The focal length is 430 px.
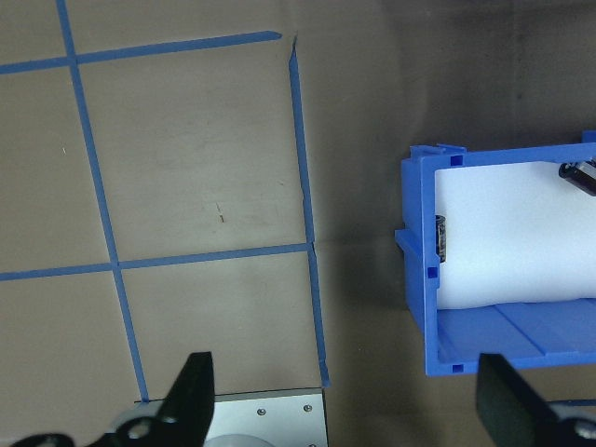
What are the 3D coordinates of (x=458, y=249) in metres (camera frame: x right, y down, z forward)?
(0.178, 0.029, 0.490)

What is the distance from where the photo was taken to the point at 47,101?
483 millimetres

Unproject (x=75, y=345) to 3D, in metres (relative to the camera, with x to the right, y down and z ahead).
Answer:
(-0.290, 0.156, 0.553)

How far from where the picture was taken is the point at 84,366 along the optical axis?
560 mm

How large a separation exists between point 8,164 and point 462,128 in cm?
52.2

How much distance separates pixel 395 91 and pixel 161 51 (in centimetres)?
25.8

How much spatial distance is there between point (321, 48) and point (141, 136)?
0.224 meters

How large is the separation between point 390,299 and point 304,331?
114mm

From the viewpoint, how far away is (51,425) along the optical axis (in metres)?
0.582

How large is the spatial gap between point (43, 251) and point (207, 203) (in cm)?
21.3

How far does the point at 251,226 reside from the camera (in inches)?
20.13

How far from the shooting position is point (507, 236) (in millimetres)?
485

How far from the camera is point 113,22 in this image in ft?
1.519

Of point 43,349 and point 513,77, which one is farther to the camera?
point 43,349

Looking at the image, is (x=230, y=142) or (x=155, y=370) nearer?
(x=230, y=142)

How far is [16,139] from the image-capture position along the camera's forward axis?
49.4 centimetres

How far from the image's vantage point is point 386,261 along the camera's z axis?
517mm

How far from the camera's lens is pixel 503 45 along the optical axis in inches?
18.05

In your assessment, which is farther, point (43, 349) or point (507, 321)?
point (43, 349)

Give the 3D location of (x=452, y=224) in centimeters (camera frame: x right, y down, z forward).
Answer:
(16.8, 0.1, 48.4)

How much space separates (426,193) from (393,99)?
0.158 meters
